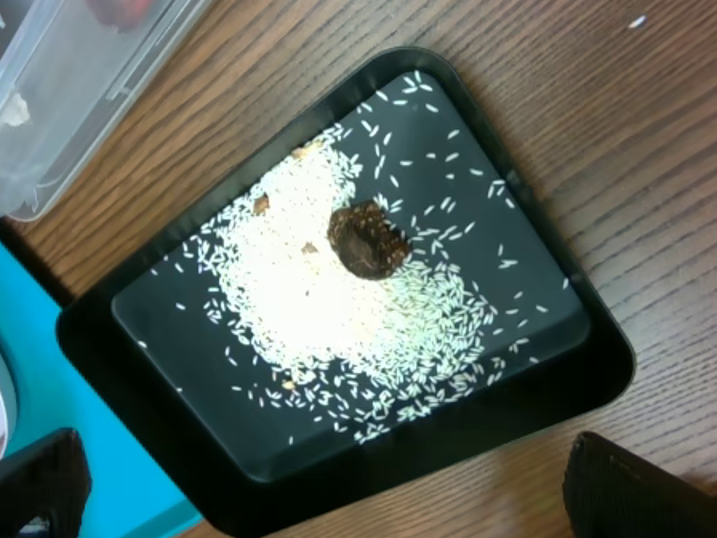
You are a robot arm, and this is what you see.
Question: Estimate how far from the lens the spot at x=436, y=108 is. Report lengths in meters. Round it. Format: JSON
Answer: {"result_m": 0.25}

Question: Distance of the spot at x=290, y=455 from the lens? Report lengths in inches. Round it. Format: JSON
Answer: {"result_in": 14}

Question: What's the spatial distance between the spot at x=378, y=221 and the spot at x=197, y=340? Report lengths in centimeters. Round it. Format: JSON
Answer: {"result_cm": 14}

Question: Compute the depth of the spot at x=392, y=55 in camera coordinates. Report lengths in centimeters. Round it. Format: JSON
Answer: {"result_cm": 24}

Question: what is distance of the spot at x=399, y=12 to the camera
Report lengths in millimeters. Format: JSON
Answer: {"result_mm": 239}

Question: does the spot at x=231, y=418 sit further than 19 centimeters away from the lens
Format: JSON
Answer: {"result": true}

